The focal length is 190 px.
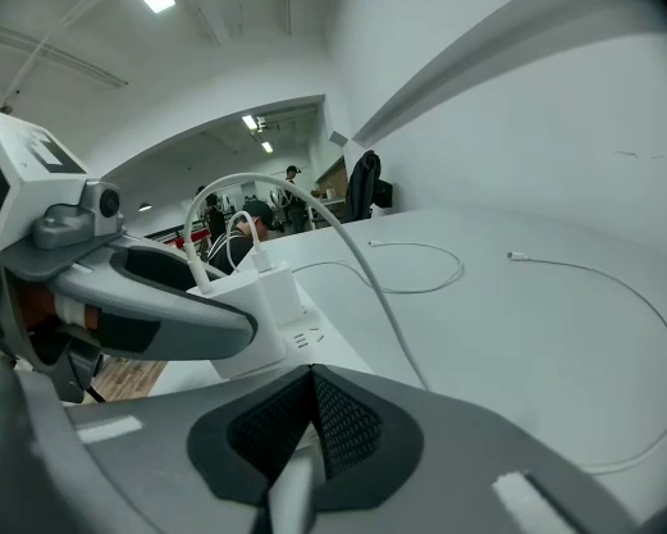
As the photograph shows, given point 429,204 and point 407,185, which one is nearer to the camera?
point 429,204

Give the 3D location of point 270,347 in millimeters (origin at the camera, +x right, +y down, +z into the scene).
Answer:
(-44, 58, 127)

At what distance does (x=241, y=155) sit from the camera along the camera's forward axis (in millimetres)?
4379

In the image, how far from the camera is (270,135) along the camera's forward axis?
4.377 m

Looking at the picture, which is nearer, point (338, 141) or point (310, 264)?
point (310, 264)

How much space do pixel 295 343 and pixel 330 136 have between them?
2.850 meters

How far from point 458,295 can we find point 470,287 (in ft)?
0.091

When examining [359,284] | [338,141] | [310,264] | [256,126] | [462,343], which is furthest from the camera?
[256,126]

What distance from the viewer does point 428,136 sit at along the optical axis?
112.3cm

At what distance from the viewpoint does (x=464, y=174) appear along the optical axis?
94.2 cm

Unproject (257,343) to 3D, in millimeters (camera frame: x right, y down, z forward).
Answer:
(-52, 54, 122)

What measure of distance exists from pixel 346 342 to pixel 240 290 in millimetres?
94

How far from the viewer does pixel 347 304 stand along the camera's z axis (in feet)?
0.802

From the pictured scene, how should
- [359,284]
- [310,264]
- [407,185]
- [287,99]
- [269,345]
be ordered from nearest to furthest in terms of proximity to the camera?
[269,345], [359,284], [310,264], [407,185], [287,99]

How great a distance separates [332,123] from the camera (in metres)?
2.134

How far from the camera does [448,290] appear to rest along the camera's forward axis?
23.1 cm

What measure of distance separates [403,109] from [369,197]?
784mm

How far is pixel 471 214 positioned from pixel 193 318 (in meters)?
0.824

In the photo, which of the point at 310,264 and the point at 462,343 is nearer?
the point at 462,343

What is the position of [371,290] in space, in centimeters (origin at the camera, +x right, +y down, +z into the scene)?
(5.4, 3.2, 26.9)

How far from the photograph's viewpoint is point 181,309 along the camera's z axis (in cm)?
7.1

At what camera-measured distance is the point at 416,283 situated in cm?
26.1

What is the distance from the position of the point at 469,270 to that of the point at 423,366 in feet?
0.649
